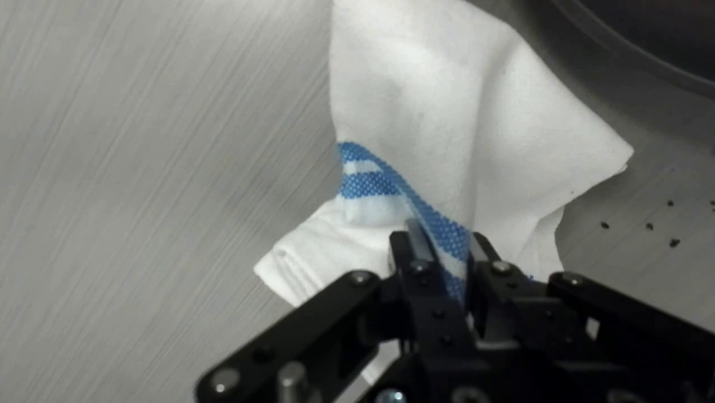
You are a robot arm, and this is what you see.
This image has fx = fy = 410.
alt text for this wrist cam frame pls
A black robot gripper holds a white cloth with blue stripes over a brushed metal surface with a few dark crumbs.
Distance of the tea towel located at <411, 101> from the lens? Tell me briefly.
Somewhere near 157 mm.
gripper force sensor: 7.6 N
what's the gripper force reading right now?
7.6 N
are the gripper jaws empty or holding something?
holding something
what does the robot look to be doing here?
It seems to be wiping crumbs off a metal surface with a cloth.
Please compute the straight-line distance between the tea towel located at <411, 101> and the spot at <159, 119>. Tell me briefly.
Looks like 148 mm.
